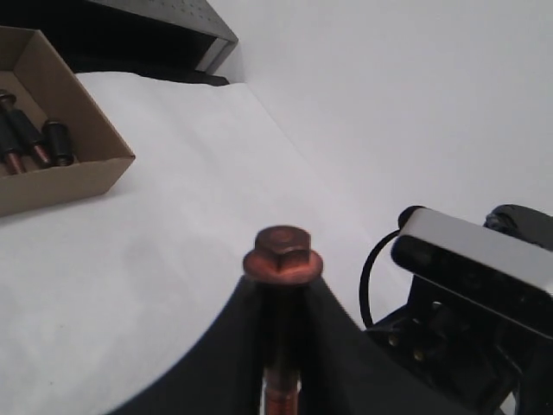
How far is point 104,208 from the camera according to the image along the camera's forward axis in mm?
368

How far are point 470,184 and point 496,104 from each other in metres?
0.121

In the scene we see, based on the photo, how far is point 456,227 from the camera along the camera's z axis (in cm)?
18.5

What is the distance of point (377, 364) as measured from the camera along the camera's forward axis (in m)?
0.074

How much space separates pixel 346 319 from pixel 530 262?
0.117 m

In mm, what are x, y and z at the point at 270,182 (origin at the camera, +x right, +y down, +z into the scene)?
(-9, -9, 622)

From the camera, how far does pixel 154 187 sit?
0.432m

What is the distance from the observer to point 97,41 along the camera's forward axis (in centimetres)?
53.4

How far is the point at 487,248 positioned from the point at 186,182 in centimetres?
35.6

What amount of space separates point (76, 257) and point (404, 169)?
516 mm

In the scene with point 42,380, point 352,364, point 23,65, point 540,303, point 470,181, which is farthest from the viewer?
point 470,181

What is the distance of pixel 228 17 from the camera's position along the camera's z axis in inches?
30.87

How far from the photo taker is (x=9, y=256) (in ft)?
0.930

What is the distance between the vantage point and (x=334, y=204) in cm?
74.1

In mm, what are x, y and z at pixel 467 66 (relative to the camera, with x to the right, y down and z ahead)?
(274, -177, 621)

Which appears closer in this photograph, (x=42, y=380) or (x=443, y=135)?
(x=42, y=380)

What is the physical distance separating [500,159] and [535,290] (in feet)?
1.684

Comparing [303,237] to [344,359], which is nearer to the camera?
[344,359]

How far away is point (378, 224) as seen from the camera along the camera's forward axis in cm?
72.2

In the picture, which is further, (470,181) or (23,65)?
(470,181)

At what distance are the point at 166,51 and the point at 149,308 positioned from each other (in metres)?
0.442

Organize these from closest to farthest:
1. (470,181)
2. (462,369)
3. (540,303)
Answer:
(540,303), (462,369), (470,181)

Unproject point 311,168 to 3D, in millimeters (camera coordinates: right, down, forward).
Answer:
(62, -37, 761)
